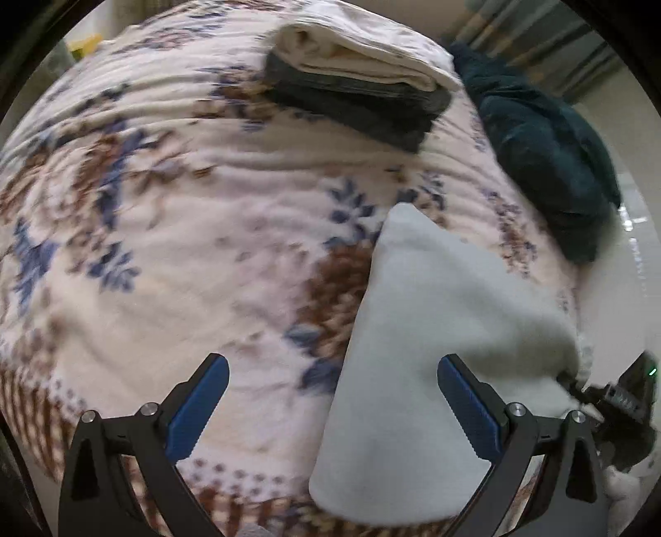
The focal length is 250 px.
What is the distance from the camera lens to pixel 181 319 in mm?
218

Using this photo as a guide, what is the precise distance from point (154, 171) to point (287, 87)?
9.37 inches

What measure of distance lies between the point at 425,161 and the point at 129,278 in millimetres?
500

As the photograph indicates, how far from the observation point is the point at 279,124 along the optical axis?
12.50 inches

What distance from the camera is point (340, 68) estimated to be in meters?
0.268

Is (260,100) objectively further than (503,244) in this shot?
No

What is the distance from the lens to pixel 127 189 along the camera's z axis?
216 mm

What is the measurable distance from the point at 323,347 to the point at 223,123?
0.327 meters

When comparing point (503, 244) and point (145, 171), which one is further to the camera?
point (503, 244)

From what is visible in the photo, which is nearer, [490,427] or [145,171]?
[490,427]

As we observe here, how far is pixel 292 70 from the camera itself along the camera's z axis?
0.277m

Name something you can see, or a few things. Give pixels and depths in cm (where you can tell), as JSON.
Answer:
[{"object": "pale grey pants", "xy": [430, 351]}, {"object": "dark teal blanket", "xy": [550, 161]}, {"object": "bare bedspread", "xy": [186, 231], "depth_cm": 24.0}]

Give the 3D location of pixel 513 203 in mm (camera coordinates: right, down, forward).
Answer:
(498, -208, 547)

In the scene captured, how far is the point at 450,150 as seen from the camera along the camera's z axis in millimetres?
476

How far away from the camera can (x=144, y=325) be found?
200mm

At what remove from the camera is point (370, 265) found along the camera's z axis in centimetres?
31.8

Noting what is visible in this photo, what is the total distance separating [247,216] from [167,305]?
0.132m

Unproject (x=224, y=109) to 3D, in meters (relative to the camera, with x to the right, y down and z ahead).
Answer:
(-0.160, -0.251, 0.289)
